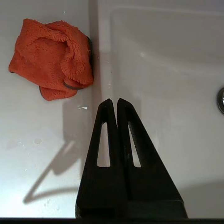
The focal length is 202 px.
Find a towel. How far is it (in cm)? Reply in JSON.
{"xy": [52, 59], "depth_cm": 27.8}
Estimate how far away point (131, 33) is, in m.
0.333
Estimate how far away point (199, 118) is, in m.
0.393
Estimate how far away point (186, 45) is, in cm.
36.5
